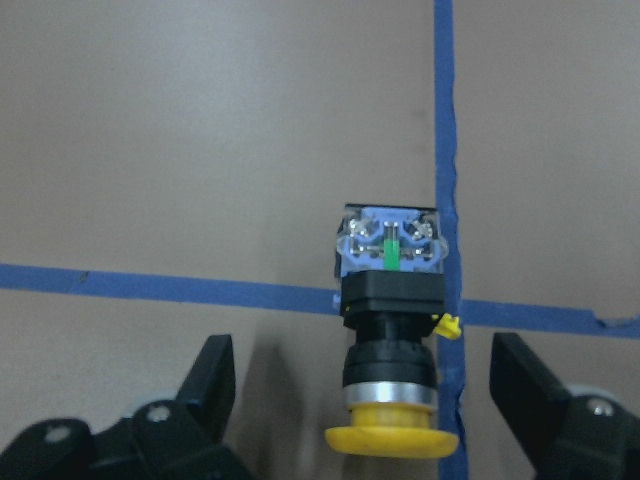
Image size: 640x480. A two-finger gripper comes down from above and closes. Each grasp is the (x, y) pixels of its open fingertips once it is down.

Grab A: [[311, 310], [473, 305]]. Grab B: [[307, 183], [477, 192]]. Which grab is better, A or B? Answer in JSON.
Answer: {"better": "A", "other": "misses"}

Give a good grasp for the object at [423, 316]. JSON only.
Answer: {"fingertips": [[305, 328], [483, 337]]}

